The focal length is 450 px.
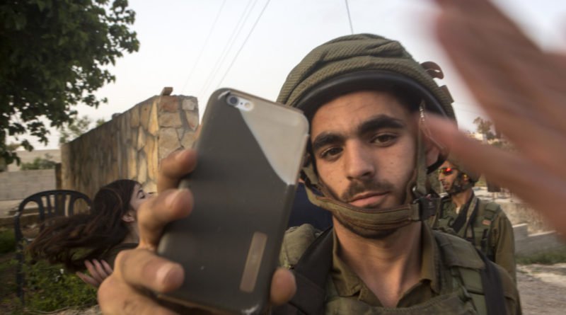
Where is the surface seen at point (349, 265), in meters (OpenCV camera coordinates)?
(0.24, 0.40, 1.65)

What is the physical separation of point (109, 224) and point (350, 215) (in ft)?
7.62

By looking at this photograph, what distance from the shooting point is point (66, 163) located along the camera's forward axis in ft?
44.3

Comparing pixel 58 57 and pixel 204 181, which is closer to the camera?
pixel 204 181

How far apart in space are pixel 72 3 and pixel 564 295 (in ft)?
27.2

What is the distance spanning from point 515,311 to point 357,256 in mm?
565

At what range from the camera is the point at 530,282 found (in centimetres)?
707

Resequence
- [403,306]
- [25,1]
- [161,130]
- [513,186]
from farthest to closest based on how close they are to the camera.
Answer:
[25,1] > [161,130] > [403,306] > [513,186]

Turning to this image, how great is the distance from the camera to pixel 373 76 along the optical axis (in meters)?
1.67

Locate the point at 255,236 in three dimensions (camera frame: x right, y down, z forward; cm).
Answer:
(-6, 18, 100)

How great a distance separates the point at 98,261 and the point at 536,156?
311cm

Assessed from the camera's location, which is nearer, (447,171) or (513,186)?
(513,186)

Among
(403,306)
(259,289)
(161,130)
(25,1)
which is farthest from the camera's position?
(25,1)

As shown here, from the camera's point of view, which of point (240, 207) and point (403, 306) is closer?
point (240, 207)

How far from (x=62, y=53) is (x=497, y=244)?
6.70 meters

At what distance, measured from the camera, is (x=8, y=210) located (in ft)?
62.4

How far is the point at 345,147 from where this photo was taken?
164cm

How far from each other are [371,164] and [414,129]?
11.0 inches

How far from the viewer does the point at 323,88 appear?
169 cm

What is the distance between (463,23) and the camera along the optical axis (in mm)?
479

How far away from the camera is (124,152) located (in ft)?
23.7

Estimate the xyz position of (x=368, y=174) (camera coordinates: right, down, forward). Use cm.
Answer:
(30, 6, 156)

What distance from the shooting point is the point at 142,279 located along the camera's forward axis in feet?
2.97
